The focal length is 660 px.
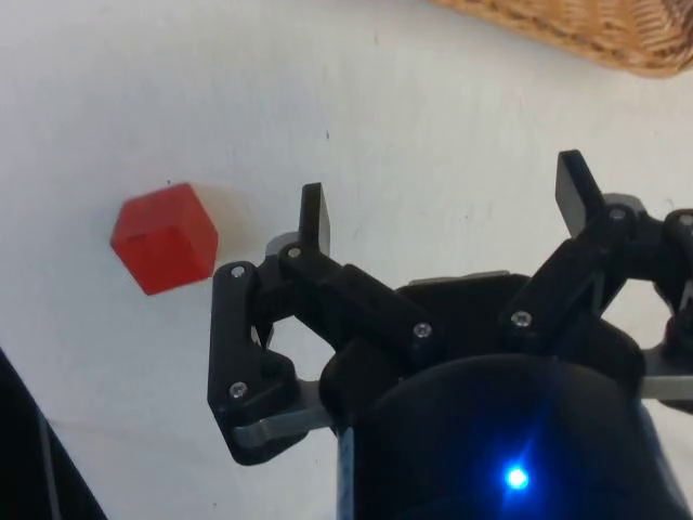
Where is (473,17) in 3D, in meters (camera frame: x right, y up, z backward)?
(0.073, 0.149, -0.390)

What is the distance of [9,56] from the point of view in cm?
39.3

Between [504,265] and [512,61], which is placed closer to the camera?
[512,61]

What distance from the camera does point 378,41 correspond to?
396mm

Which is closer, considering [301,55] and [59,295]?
[301,55]

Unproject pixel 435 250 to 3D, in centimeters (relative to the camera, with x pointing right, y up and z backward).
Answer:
(6.6, 1.6, -50.2)

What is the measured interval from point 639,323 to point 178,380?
401 mm

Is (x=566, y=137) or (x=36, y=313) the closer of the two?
(x=566, y=137)

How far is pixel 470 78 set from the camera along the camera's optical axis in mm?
414

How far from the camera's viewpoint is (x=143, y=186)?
0.453m

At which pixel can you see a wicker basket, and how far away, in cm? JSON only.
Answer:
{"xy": [606, 38], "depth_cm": 34.9}

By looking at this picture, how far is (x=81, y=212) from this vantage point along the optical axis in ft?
1.525

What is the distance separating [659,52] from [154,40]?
0.282m

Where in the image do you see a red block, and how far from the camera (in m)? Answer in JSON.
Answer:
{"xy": [164, 237], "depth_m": 0.418}

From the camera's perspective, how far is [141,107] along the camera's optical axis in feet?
1.366

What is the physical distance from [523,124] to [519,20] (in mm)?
114

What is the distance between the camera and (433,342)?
133mm

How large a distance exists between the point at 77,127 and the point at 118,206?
0.062 m

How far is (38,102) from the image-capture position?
0.412 metres
